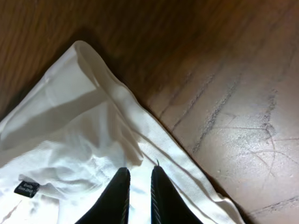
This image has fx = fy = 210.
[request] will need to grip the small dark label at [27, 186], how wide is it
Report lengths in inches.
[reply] approximately 0.6 inches
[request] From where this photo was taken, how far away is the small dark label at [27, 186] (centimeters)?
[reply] approximately 16.2 centimeters
